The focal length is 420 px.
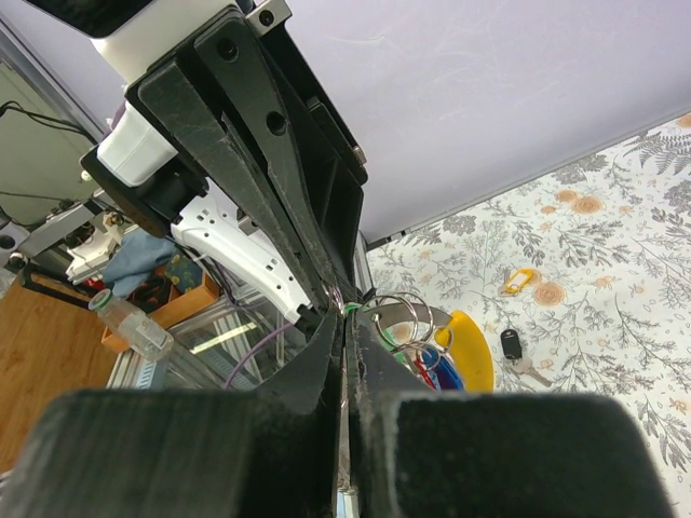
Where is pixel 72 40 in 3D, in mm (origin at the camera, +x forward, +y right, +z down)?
(594, -393, -318)

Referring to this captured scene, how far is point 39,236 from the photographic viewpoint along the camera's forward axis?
0.724 metres

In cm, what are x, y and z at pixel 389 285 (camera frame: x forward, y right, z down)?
(71.1, 6.7, 3.6)

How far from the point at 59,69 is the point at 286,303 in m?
0.493

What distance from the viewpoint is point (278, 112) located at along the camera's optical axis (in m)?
0.166

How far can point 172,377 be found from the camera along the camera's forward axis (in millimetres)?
828

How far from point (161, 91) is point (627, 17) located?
77.6 centimetres

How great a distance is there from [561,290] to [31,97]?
815mm

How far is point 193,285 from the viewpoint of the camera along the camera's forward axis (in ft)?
2.994

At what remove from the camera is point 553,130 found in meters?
0.759

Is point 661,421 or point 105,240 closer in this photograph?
point 661,421

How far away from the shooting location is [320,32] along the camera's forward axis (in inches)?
24.55

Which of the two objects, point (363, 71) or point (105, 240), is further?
point (105, 240)

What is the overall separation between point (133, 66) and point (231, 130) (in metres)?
0.044

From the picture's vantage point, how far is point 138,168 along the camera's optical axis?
0.434 m

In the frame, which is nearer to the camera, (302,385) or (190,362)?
(302,385)

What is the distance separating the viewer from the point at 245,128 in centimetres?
17.0
